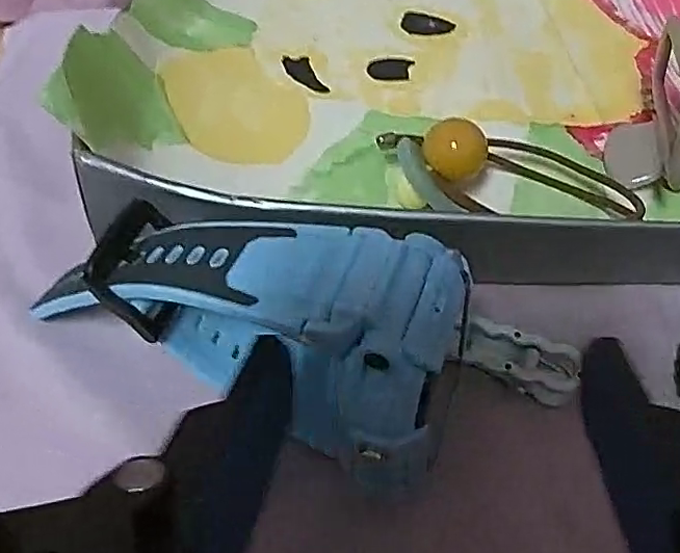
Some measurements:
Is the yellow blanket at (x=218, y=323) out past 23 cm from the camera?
This photo doesn't show any yellow blanket.
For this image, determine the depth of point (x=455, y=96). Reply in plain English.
21.5 cm from the camera.
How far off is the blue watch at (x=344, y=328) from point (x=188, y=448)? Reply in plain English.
Best guess: 3.1 cm.
